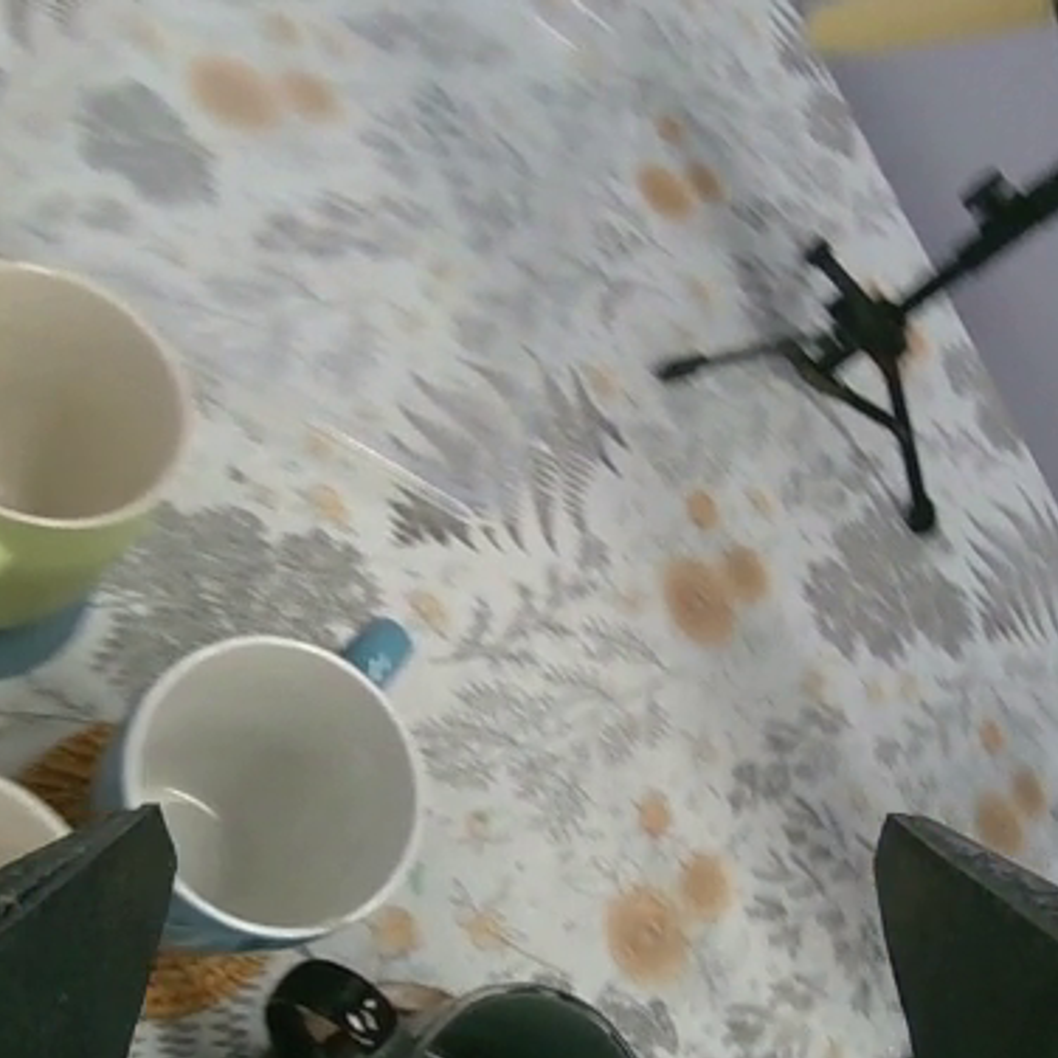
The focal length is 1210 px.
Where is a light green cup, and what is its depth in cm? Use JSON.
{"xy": [26, 378], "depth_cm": 36.6}
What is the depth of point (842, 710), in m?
0.622
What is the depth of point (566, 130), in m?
0.666
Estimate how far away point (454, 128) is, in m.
0.615
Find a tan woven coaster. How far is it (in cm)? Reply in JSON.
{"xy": [192, 983], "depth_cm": 38.9}
